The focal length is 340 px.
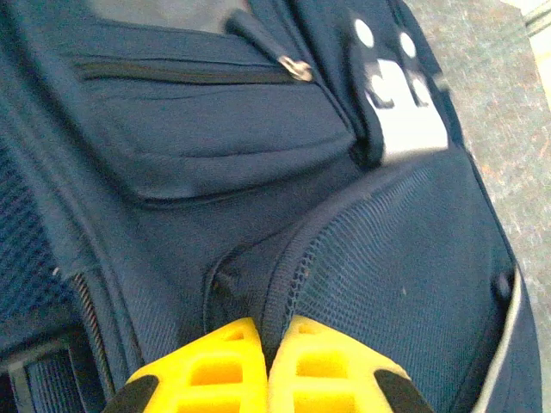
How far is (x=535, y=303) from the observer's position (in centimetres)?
37.9

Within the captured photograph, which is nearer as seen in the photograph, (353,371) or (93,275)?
(353,371)

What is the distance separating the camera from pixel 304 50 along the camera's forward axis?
0.598 feet

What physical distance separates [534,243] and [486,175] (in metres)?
0.107

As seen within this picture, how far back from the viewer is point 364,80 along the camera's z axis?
18.7 centimetres

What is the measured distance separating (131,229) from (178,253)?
1.7cm

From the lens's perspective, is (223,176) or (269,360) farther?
(223,176)

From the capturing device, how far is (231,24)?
0.156m

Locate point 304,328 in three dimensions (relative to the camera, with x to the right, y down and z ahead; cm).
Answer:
(0.8, 2.9, 8.1)

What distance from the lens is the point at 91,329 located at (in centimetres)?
8.6

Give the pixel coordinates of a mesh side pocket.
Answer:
(386,275)

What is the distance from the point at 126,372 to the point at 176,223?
46mm

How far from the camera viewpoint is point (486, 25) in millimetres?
467

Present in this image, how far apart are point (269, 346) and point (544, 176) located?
533 millimetres

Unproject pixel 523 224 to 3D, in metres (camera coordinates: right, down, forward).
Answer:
(0.303, 0.021, 0.402)

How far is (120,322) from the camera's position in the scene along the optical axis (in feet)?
0.289

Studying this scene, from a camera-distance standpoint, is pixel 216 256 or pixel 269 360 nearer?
pixel 269 360

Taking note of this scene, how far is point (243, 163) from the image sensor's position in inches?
5.15
